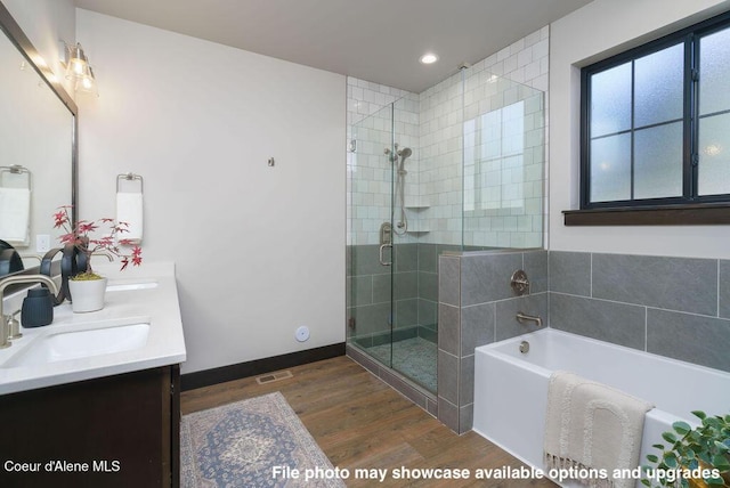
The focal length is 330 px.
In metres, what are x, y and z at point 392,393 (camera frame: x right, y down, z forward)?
(0.21, 1.10, 2.43)

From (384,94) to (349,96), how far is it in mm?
415

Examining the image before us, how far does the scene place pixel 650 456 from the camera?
3.57 ft

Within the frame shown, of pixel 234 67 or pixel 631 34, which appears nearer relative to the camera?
pixel 631 34

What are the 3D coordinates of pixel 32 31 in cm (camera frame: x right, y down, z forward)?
(-149, -95, 148)

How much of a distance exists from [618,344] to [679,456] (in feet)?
3.96

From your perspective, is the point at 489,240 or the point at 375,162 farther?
the point at 375,162

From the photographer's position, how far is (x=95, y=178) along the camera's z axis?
2.17 m

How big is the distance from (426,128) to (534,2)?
111 cm

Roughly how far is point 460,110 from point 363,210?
119 centimetres

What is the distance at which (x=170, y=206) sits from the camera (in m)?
2.39

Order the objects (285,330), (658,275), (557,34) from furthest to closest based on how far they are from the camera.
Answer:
1. (285,330)
2. (557,34)
3. (658,275)

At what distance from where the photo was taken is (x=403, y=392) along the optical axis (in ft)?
7.93

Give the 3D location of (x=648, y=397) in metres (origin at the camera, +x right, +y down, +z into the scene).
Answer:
(1.60, 0.87, 1.87)

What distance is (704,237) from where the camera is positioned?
1688 mm

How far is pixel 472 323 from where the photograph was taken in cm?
199

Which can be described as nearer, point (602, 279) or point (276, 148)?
point (602, 279)

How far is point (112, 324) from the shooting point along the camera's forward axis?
123 centimetres

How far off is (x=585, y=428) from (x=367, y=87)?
3088 mm

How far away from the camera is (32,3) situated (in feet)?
4.86

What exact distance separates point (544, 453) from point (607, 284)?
1114 mm

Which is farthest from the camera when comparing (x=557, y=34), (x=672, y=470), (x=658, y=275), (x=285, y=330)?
(x=285, y=330)

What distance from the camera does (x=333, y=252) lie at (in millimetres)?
3086
